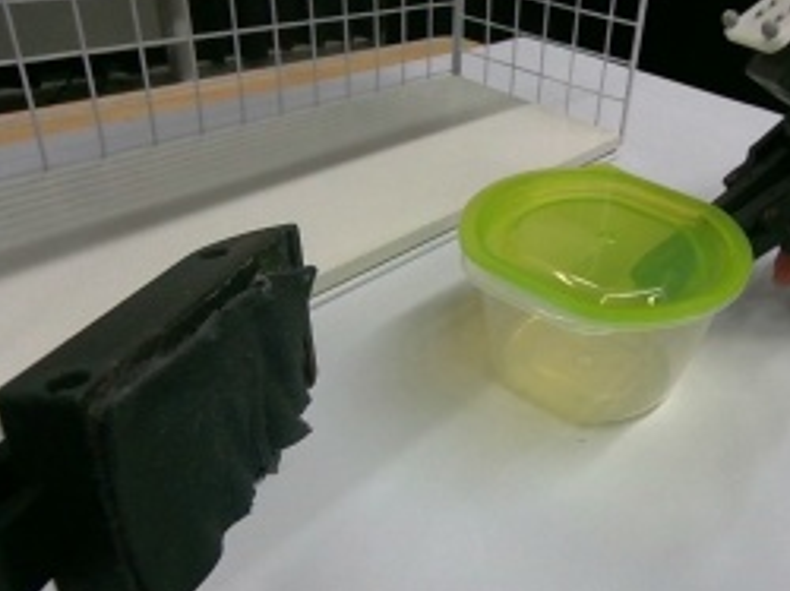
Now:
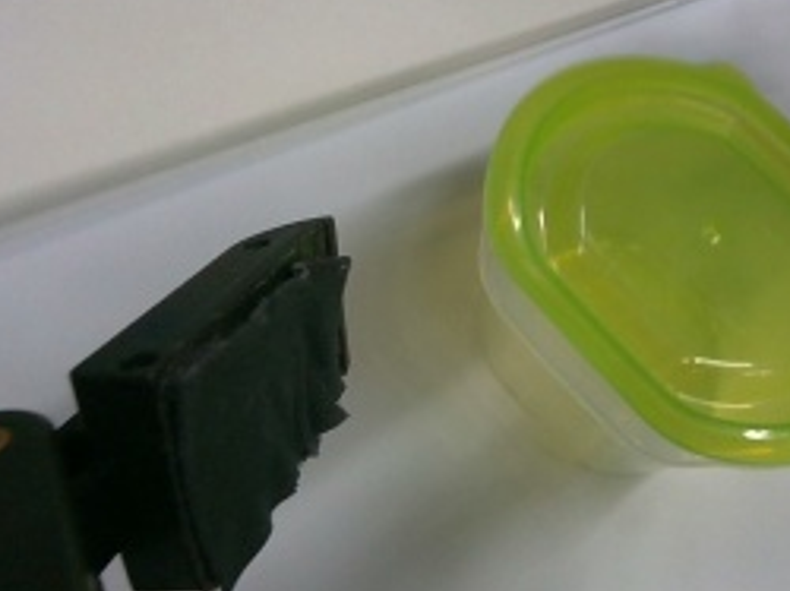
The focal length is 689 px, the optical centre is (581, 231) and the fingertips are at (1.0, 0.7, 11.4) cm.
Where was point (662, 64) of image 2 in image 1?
[555, 171]
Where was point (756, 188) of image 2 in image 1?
[628, 219]
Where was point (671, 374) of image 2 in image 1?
[590, 306]
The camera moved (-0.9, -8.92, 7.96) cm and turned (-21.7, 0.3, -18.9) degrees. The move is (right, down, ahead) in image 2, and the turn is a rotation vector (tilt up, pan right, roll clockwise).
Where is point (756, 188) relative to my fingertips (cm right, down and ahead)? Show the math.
In image 1: (628, 219)
Lens distortion: small
Without the rotation = (628, 219) rotated by (21.7, -0.3, 18.9) degrees = (675, -35)
Shift in y = -35 - 188 = -223 px
Pixels from centre = -35 - 231 = -266 px
Depth = (focal length * move down - pixels from centre * move ahead) / shift = (689 * (-8.92) - (-266) * 7.96) / (-223) = (-6145.88 - (-2117.36)) / (-223) = -4028.52 / (-223) = 18.1 cm
Right of the camera = (x - centre x) * depth / focal length = (756 - 581) * 18.1 / 689 = 4.6 cm
Down from the camera = (y - centre y) * depth / focal length = (188 - 231) * 18.1 / 689 = -1.1 cm
From the fingertips = (right, down, depth) - fingertips = (4.6, -1.1, 18.1) - (1.0, 0.7, 11.4) = (3.6, -1.8, 6.7) cm
Between the fingers? no
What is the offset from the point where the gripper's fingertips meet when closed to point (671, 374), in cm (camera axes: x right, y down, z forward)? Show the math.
In image 1: (590, 306)
Lens distortion: small
Without the rotation = (590, 306) rotated by (21.7, -0.3, 18.9) degrees = (605, 43)
Shift in y = 43 - 374 = -331 px
Pixels from centre = 43 - 231 = -188 px
Depth = (focal length * move down - pixels from centre * move ahead) / shift = (689 * (-8.92) - (-188) * 7.96) / (-331) = (-6145.88 - (-1496.48)) / (-331) = -4649.4 / (-331) = 14.0 cm
Right of the camera = (x - centre x) * depth / focal length = (671 - 581) * 14.0 / 689 = 1.8 cm
Down from the camera = (y - centre y) * depth / focal length = (374 - 231) * 14.0 / 689 = 2.9 cm
From the fingertips = (right, down, depth) - fingertips = (1.8, 2.9, 14.0) - (1.0, 0.7, 11.4) = (0.8, 2.2, 2.6) cm
Between the fingers? no
